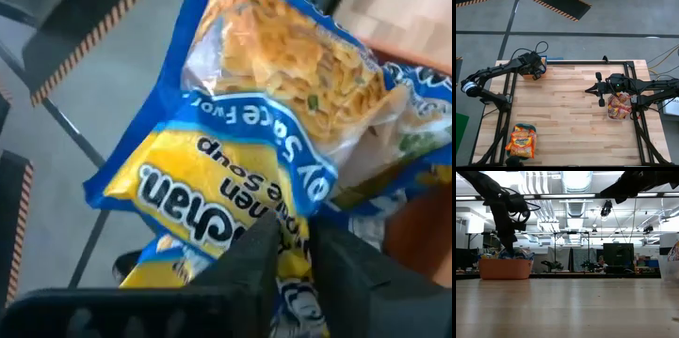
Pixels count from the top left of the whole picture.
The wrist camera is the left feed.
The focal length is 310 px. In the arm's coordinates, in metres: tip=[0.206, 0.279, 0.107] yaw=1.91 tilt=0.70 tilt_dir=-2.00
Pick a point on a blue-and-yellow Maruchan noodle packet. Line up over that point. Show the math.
Blue-and-yellow Maruchan noodle packet: pixel (272, 141)
Going straight down, the gripper lands at: (293, 225)
Offset right in the image ≈ -0.001 m
Offset up in the image ≈ 0.028 m
Image right, in the arm's axes = (cos(yaw), sin(yaw)) = (cos(1.91), sin(1.91)) = (-0.333, 0.943)
Image up, in the arm's axes = (-sin(yaw), cos(yaw)) = (-0.943, -0.333)
Move = offset right × image right + offset up × image up = -0.001 × (-0.333, 0.943) + 0.028 × (-0.943, -0.333) = (-0.026, -0.010) m
Goal = tip + move = (0.206, 0.279) + (-0.026, -0.010) = (0.180, 0.269) m
Length of the move = √((-0.026)² + (-0.010)²) = 0.028 m
Lined up to begin with (within 0.02 m)? 0.028 ≥ 0.02, so no
